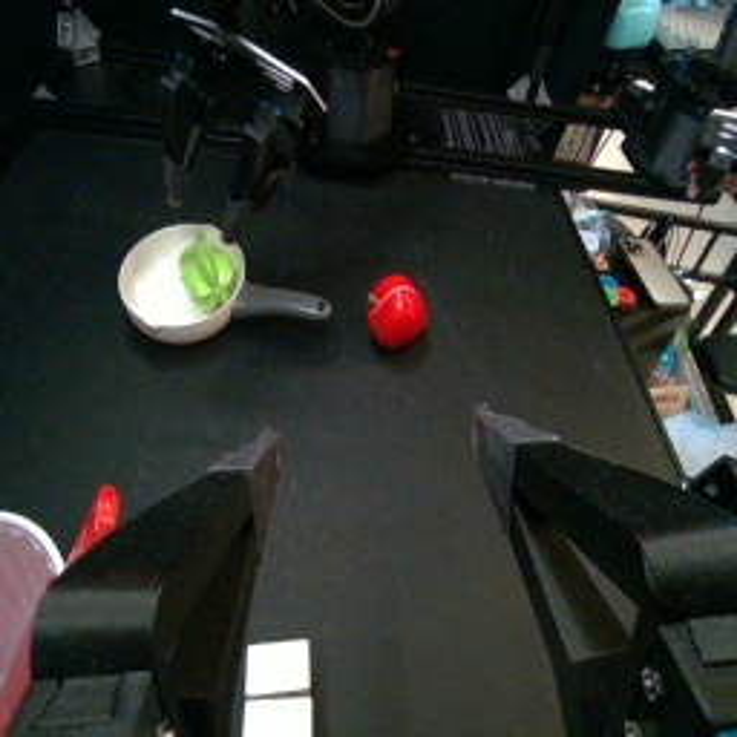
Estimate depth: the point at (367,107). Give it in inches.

23.1 in.

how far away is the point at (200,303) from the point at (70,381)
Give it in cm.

12.4 cm.

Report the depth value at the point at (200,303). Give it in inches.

17.5 in.

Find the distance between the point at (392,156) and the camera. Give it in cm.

63.1 cm.

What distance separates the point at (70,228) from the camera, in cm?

50.3 cm.

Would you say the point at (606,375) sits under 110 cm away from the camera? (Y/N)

Y.

